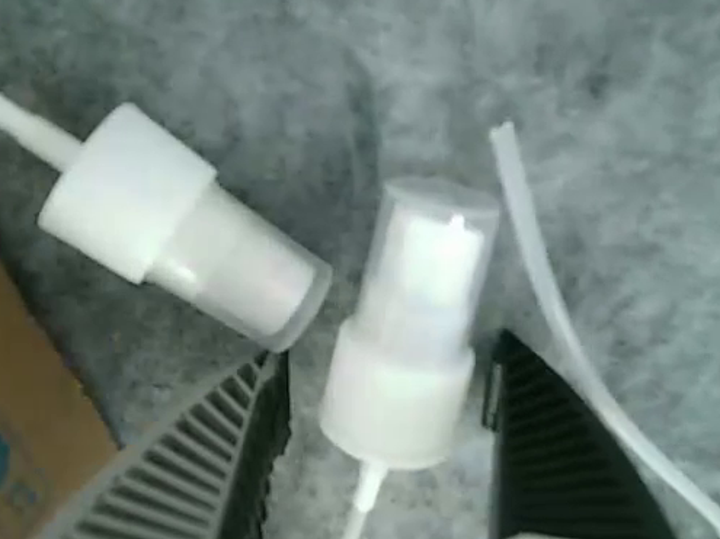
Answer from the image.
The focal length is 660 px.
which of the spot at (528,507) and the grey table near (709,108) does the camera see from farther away The grey table near (709,108)
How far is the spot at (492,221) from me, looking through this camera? 116 mm
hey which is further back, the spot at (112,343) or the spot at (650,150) The spot at (112,343)
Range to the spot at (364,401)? 120 mm
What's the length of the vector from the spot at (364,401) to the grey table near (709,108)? 81 mm
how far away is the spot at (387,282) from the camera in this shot 116 mm
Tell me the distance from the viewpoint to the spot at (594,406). 136 mm
